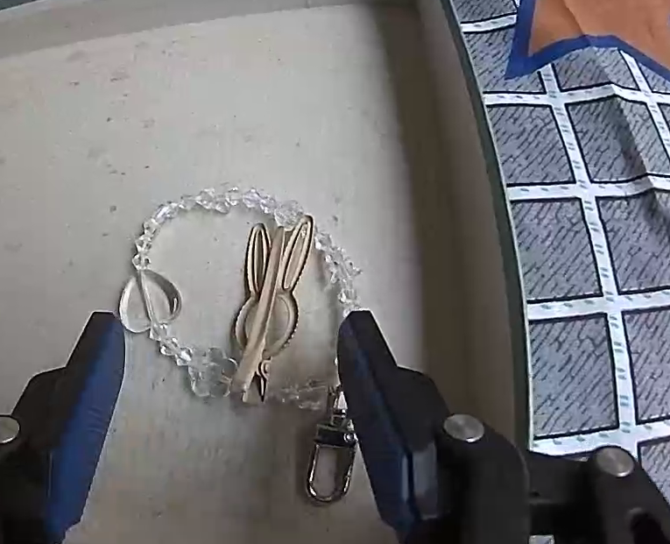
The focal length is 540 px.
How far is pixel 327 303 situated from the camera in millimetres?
155

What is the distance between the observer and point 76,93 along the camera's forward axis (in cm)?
19.8

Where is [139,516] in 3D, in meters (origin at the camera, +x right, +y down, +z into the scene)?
(-0.051, 0.070, 0.133)

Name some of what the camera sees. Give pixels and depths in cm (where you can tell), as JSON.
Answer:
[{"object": "metal clasp", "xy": [327, 462], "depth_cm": 13.7}, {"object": "beige rabbit hair clip", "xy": [271, 293], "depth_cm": 15.1}, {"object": "clear bead bracelet", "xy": [248, 199]}]

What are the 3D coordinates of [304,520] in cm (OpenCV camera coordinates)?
(-0.5, 6.6, 13.2)

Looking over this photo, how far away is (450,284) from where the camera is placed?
0.154 metres

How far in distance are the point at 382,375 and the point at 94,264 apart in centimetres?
11.1

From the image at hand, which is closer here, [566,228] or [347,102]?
[566,228]

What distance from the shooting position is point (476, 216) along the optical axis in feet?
0.468

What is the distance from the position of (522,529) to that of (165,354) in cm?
11.5

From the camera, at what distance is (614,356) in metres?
0.143

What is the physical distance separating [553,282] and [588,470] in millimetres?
84

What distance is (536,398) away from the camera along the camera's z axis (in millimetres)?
142

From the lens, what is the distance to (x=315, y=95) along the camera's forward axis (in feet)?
0.611

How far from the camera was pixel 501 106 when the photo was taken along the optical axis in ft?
0.591

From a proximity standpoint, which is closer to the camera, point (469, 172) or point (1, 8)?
point (469, 172)

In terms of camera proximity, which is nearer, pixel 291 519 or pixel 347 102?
pixel 291 519

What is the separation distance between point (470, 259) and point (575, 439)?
6.0 cm
